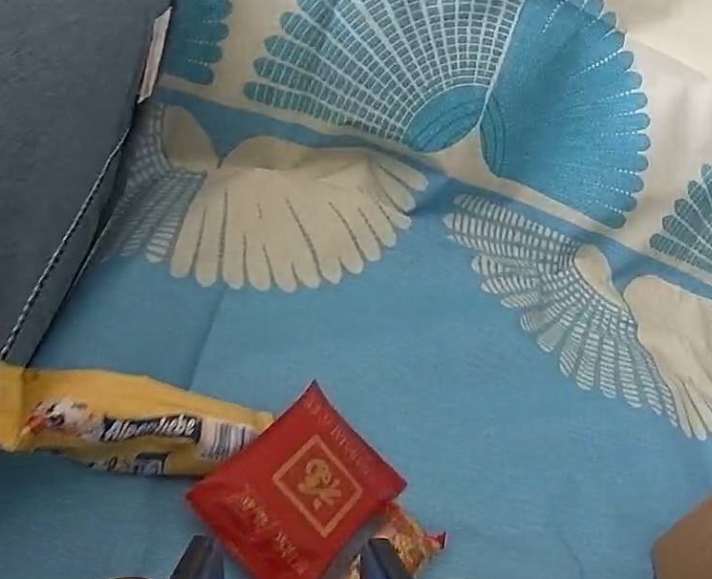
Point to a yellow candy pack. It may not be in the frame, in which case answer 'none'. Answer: column 117, row 425
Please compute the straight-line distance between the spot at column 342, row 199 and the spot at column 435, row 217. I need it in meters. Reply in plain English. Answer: Around 0.065 m, point to point.
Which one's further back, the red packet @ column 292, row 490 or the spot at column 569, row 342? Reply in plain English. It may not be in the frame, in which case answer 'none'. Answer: The spot at column 569, row 342 is farther.
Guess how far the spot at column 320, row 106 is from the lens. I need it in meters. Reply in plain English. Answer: 0.418 m or so.
